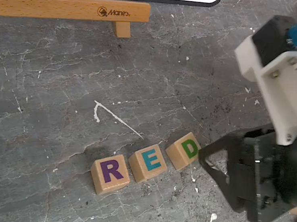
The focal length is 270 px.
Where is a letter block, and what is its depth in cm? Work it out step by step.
Location: (148, 164)
Edge pixels: (142, 149), (152, 178)
Span in pixels = sqrt((152 - 142)^2 + (178 - 149)^2) = 31 px
Physical span: about 3.1 cm
Distance from the camera = focal length * physical span / span in pixels = 270 * 3.1 / 31 = 27.0 cm
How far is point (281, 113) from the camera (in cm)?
20.8
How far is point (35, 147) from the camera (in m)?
0.270
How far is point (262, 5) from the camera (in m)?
0.532
